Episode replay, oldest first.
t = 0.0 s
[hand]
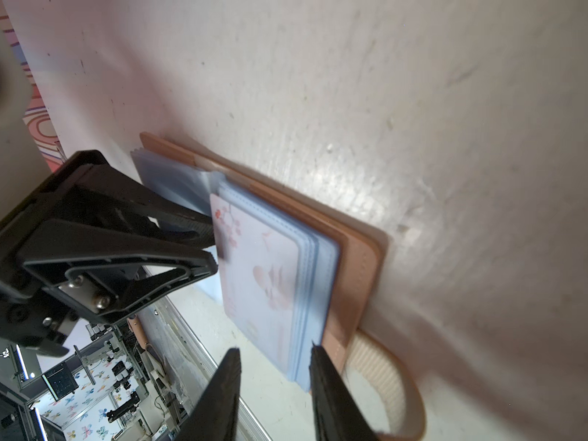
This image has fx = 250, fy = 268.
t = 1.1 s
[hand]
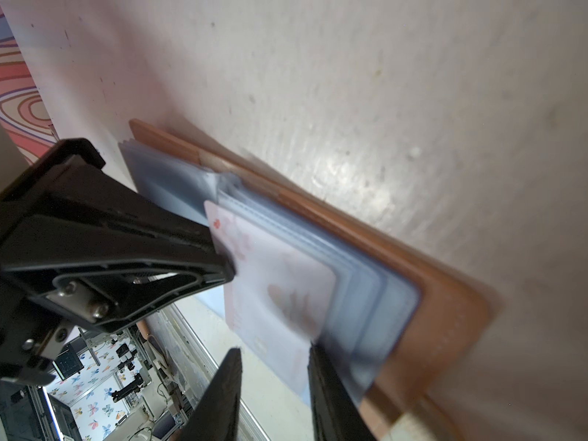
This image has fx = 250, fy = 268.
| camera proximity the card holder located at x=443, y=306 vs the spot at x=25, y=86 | card holder located at x=443, y=306 |
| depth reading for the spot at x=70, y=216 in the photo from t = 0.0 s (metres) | 0.125 |
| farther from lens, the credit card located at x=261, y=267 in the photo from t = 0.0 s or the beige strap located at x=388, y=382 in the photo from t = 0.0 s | credit card |
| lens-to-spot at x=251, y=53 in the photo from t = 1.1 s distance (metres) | 0.065 |
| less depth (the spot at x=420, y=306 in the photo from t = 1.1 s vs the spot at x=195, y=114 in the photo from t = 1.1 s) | spot at x=420, y=306 in the photo from t = 1.1 s |
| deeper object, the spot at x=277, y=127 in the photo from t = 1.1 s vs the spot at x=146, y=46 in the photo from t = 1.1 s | spot at x=146, y=46 in the photo from t = 1.1 s |
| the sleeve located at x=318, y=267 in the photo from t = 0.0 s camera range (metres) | 0.099 |
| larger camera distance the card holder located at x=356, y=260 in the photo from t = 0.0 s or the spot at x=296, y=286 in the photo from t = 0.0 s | spot at x=296, y=286 in the photo from t = 0.0 s |
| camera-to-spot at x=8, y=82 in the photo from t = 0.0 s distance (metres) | 0.089 |
